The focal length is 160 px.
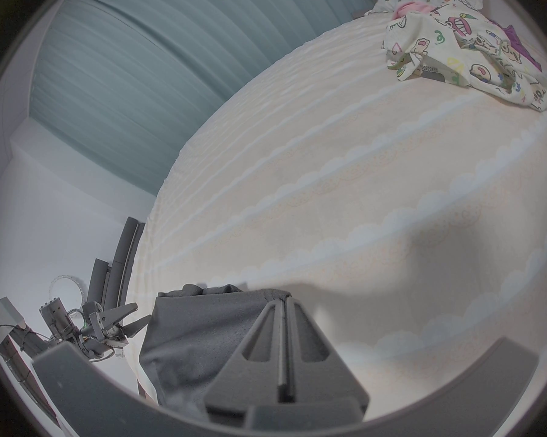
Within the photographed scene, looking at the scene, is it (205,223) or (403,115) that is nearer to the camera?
(403,115)

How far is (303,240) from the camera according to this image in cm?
13.4

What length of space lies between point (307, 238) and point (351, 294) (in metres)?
0.057

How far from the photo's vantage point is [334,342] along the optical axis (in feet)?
0.277

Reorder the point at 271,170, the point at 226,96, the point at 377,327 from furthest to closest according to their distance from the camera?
the point at 226,96 → the point at 271,170 → the point at 377,327

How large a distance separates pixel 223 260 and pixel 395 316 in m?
0.181

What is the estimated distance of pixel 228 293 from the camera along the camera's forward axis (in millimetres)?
152

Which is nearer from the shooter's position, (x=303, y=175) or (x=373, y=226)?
(x=373, y=226)

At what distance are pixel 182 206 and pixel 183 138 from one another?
4.768 ft

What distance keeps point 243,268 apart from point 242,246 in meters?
0.026

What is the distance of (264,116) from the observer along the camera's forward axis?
0.312m

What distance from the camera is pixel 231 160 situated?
305mm

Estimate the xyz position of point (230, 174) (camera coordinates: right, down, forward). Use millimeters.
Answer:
(-78, -80, 279)

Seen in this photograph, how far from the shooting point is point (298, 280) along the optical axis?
0.398ft

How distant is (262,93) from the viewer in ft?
1.412

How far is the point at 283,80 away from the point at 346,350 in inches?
22.99

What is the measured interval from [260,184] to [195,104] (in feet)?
4.877

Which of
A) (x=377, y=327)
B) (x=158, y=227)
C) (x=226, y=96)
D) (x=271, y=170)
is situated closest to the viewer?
(x=377, y=327)

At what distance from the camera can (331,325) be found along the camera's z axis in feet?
0.300

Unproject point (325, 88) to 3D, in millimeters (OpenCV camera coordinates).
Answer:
(88, -227, 220)

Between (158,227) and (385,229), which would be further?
(158,227)

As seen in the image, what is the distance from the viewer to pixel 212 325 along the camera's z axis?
0.150m

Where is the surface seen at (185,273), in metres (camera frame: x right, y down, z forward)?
(-0.150, 0.094, 0.242)
